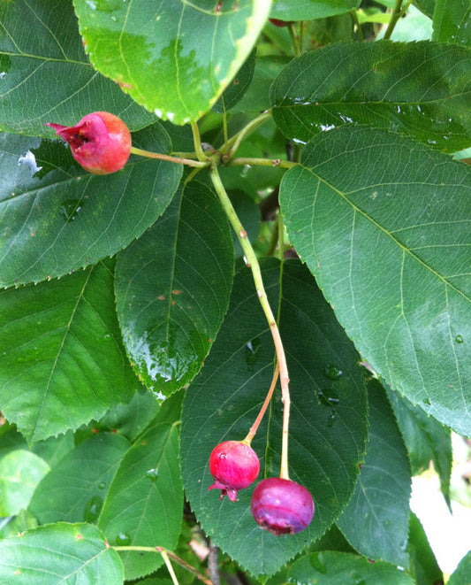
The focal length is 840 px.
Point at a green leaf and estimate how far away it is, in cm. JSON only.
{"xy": [245, 396], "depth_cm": 16.5}
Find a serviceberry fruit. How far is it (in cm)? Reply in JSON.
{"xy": [97, 142], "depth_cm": 12.5}
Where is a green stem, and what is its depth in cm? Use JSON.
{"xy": [266, 309], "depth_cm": 13.9}
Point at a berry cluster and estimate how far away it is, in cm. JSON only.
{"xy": [267, 495], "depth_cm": 13.1}
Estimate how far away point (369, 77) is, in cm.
15.2
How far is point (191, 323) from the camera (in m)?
0.158
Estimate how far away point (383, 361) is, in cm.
14.0
